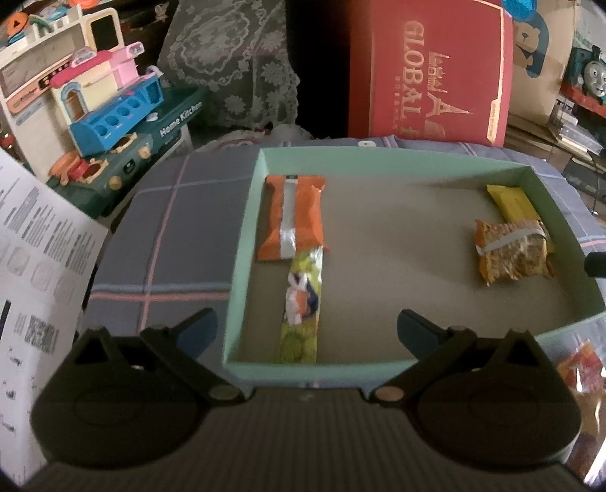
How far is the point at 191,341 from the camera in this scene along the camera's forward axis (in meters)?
0.102

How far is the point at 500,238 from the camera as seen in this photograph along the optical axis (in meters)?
0.245

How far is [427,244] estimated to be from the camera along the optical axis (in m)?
0.288

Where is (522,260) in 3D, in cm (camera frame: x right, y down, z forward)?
(22.2, 1.9, 22.5)

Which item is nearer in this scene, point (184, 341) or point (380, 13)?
point (184, 341)

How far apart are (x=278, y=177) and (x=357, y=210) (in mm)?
102

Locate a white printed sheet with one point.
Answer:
[38, 265]

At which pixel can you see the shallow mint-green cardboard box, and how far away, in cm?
(242, 242), 23.3 cm

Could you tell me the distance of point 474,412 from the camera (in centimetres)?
4.5

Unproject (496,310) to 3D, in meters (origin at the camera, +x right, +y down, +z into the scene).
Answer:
(0.194, 0.070, 0.233)

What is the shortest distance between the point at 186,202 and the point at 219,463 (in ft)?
1.152

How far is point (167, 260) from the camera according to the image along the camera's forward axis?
0.942ft

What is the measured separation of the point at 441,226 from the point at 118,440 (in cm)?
33.6

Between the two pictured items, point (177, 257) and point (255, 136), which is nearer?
point (177, 257)

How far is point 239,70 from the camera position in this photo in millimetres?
706

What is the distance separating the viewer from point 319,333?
234mm

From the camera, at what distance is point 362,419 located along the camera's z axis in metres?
0.049

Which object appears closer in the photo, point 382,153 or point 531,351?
point 531,351

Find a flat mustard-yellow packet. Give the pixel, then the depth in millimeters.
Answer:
(511,200), 304 millimeters

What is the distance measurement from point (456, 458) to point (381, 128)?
1.764 ft
